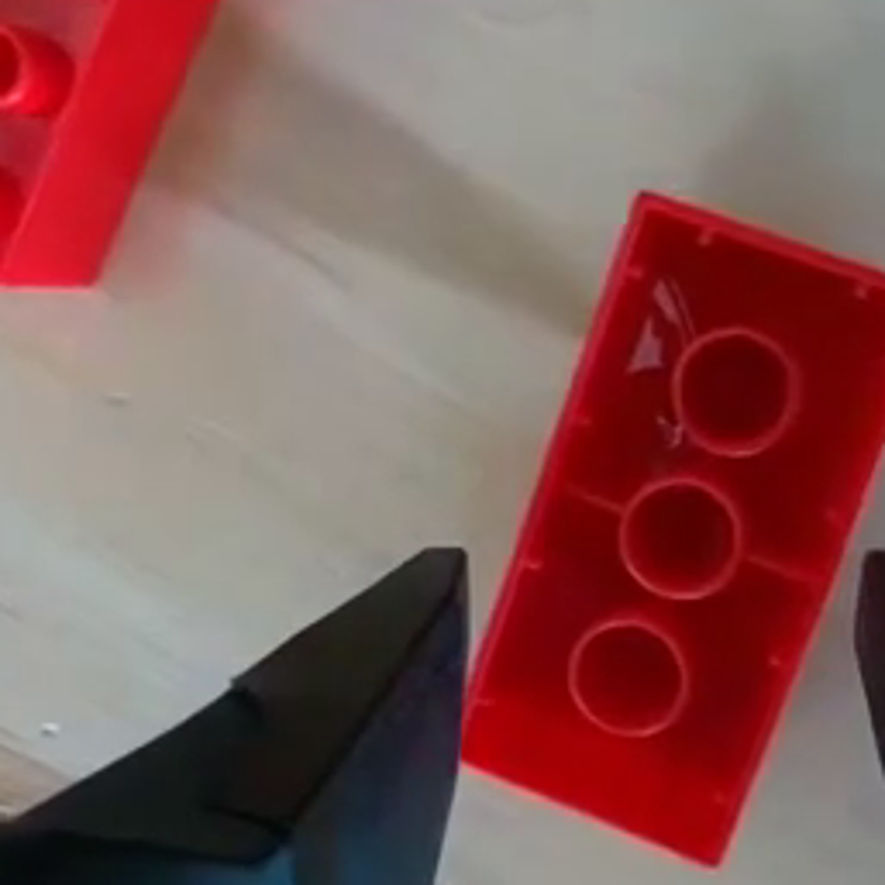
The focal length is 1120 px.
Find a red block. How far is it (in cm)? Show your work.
Position in the image: (759, 335)
Edge pixels: (585, 809), (791, 243)
Size in the image = sqrt((791 - 585)**2 + (809 - 243)**2) = 602 px
Real size ~ 5.9 cm
Depth = focal length * real size / size in the image = 1120 * 5.9 / 602 = 11.0 cm
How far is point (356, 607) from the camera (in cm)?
8.9
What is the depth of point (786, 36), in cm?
12.9
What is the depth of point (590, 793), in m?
0.111
